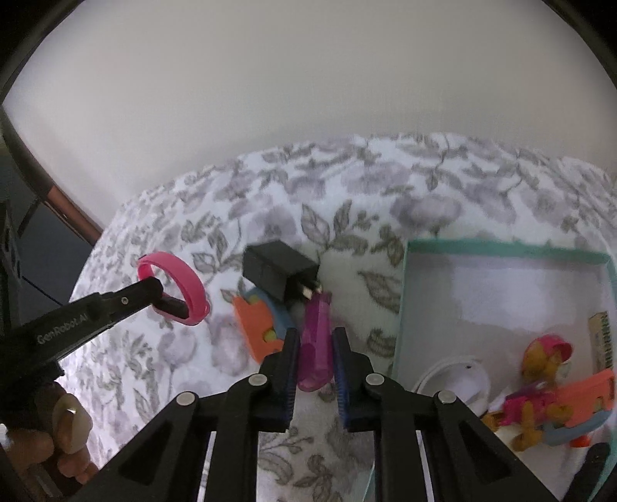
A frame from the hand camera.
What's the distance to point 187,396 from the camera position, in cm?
Somewhere near 6.6 cm.
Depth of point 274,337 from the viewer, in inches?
It's roughly 6.8 in from the lens.
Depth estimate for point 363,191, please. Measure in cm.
About 24.2 cm from the camera.
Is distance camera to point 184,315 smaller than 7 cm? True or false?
False.
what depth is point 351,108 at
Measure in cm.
Somewhere near 28.7 cm.
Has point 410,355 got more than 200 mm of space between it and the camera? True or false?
False.
